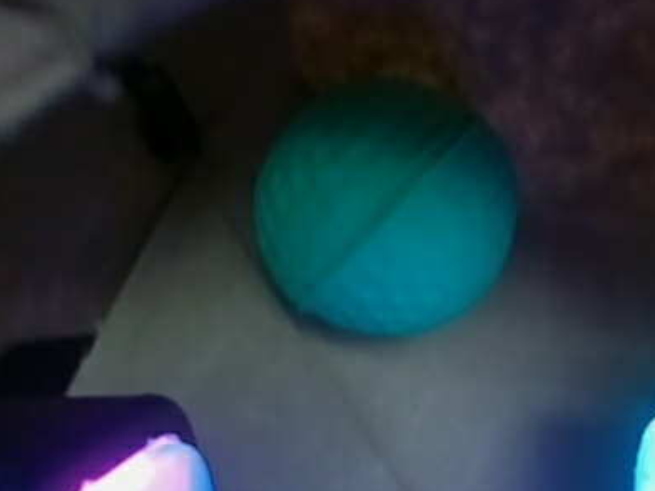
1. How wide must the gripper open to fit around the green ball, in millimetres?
41 mm.
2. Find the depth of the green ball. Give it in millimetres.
77 mm.
